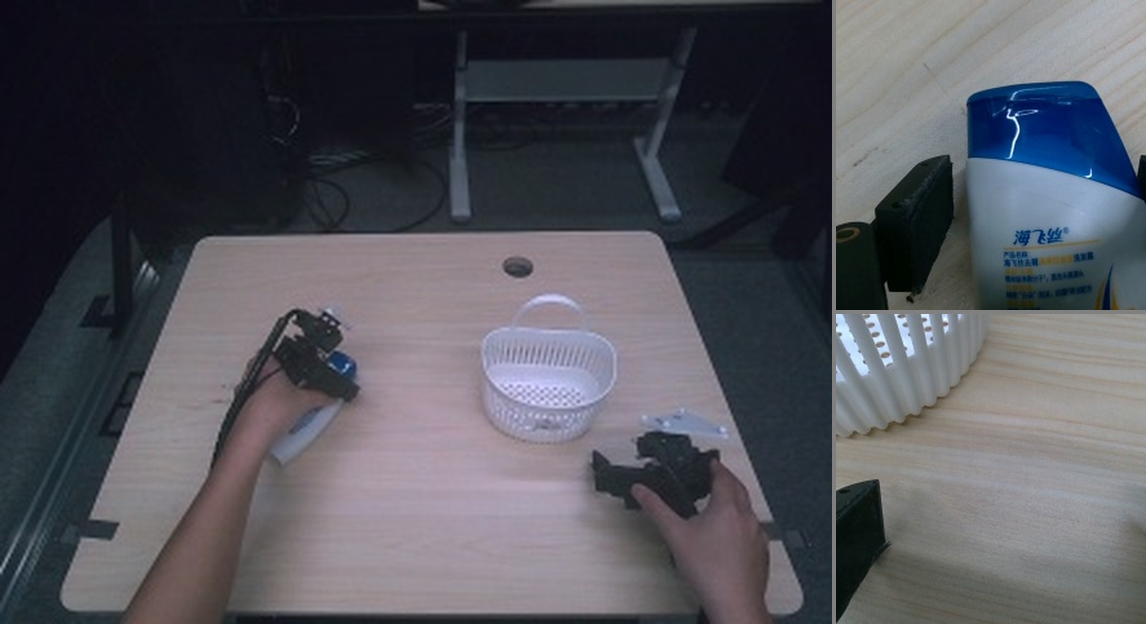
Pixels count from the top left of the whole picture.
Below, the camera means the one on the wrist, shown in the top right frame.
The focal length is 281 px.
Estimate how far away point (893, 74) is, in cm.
11.8
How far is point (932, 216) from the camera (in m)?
0.076
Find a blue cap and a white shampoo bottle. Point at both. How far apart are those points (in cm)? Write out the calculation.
Blue cap: pixel (1049, 132), depth ≈ 8.1 cm
White shampoo bottle: pixel (1056, 226), depth ≈ 7.6 cm
Difference in the image plane ≈ 2.6 cm
Depth difference = 8.1 − 7.6 = 0.5 cm
Straight-line distance = √(difference in the image plane² + depth difference²) = √(2.6² + 0.5²) = 2.6 cm
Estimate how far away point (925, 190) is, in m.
0.073
